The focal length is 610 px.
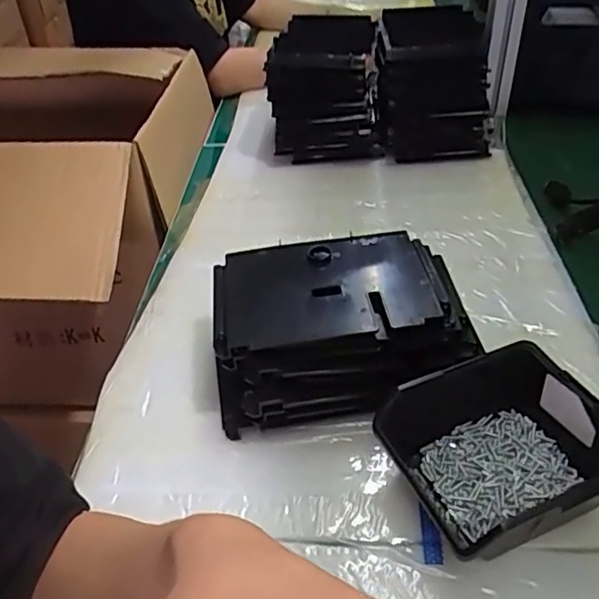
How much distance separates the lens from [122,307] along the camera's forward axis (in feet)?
2.67

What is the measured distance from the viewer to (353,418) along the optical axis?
0.47 metres

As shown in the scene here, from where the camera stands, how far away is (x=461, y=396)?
44.5cm

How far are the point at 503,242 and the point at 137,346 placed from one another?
397 millimetres

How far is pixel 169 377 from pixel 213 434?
3.04 inches

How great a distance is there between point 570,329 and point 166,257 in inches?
17.00

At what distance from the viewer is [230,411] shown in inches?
18.94

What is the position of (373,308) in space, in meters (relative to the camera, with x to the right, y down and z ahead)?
(0.058, 0.007, 0.477)

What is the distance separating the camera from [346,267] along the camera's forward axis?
1.706ft

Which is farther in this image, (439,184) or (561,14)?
(561,14)

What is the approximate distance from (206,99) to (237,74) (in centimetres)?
9.0

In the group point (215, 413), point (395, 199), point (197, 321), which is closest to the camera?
point (215, 413)

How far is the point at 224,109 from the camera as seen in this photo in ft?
3.57

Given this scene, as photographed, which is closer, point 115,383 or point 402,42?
point 115,383

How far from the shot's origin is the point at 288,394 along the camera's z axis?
45.9cm

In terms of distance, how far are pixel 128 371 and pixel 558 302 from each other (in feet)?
1.31

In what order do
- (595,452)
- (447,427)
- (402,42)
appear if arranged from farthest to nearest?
1. (402,42)
2. (447,427)
3. (595,452)

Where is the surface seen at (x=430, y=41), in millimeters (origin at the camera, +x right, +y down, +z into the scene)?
(171, -337, 805)

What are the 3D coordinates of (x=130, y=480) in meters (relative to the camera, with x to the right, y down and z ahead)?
(-0.125, 0.134, 0.455)

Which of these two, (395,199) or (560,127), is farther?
(560,127)

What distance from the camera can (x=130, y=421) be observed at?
50.4 centimetres

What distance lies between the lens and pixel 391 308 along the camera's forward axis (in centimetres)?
47.2

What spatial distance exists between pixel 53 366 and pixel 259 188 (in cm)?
37.6
